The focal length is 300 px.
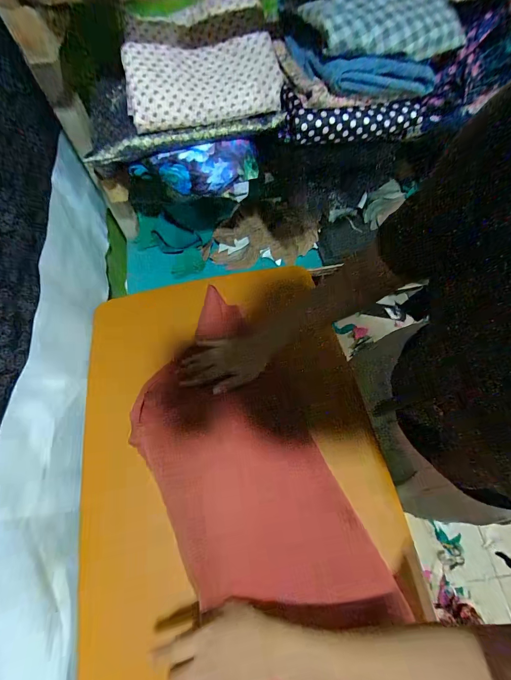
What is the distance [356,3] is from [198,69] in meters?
0.248

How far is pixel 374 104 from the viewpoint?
0.506 metres

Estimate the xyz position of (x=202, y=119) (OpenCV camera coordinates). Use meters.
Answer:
(-0.089, -0.368, 0.507)

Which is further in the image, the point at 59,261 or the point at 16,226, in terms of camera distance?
the point at 59,261

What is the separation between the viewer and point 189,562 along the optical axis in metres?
0.400

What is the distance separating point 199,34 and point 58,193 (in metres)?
0.380

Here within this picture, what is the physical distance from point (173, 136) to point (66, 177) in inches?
10.56

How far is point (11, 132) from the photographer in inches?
19.72

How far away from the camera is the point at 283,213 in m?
0.847

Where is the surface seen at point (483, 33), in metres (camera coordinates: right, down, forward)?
(0.353, -0.475, 0.469)

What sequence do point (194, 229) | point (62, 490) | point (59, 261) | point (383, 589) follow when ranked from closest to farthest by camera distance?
point (383, 589)
point (62, 490)
point (59, 261)
point (194, 229)

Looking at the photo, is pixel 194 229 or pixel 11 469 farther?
pixel 194 229

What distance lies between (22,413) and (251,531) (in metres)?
0.366

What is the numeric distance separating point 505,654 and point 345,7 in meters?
0.744

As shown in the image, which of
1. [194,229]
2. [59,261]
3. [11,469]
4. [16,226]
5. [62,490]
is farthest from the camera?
[194,229]

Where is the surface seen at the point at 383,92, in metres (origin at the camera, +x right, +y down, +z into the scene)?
(0.205, -0.399, 0.488)

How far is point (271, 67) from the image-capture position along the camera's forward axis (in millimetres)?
498

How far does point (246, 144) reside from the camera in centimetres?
54.6

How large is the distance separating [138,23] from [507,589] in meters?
1.676

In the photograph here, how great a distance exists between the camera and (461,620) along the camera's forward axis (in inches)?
36.04

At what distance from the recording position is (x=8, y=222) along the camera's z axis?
1.469ft

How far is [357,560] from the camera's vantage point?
1.285ft
